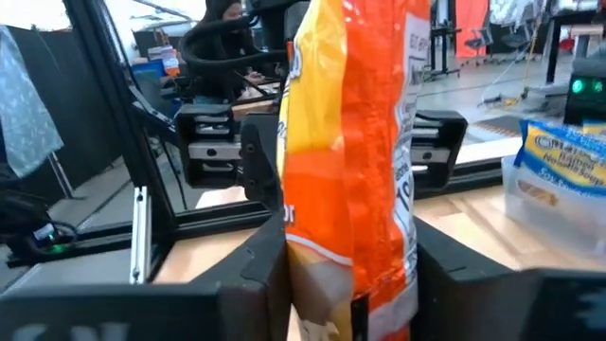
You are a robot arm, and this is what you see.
The gripper must shift which way to line up with the blue packet at pixel (x=562, y=152), left or right?

Should be right.

Is the blue packet at pixel (x=562, y=152) still farther away than 60 centimetres along the line the tool tip is pointing? (Y/N)

N

In the wrist camera, up or down from the end effector centerline, how far is the orange Maruchan packet at pixel (x=347, y=109)? Report lengths in cm.

That's 4 centimetres up, gripper frame.

How far into the scene is the orange Maruchan packet at pixel (x=347, y=109), counting from the camera? Report lengths in cm.

I'd say 7 centimetres.

